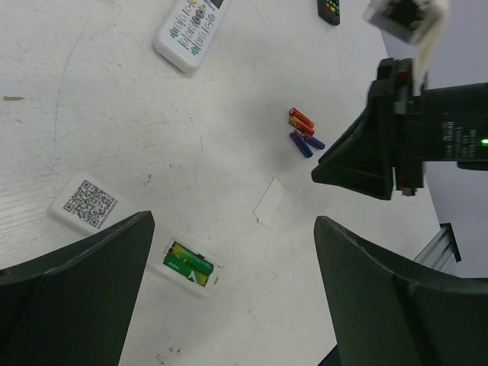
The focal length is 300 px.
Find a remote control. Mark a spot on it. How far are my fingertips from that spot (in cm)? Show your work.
Where the fingertips would meet: at (232, 221), depth ~ 14.9 cm
Remote control: at (185, 34), depth ~ 29.6 cm
Ahead = object depth - fingertip depth = 29.6 - 14.9 = 14.7 cm
Right of the fingertips ~ -5.2 cm
Down from the fingertips ~ -16.8 cm
Straight-line distance = sqrt(ahead**2 + right**2 + down**2) = sqrt(14.7**2 + (-5.2)**2 + (-16.8)**2) = 22.9 cm
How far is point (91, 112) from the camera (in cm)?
24.8
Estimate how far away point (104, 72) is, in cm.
26.0
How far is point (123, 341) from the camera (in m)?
0.12
